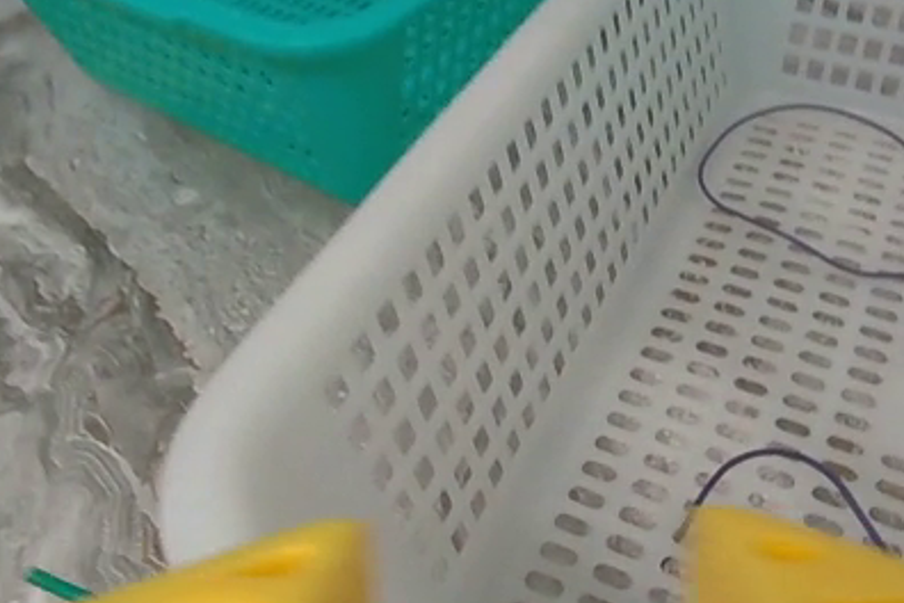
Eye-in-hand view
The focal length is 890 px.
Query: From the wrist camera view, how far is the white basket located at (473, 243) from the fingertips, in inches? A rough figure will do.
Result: 5
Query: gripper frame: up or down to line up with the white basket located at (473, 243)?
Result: down
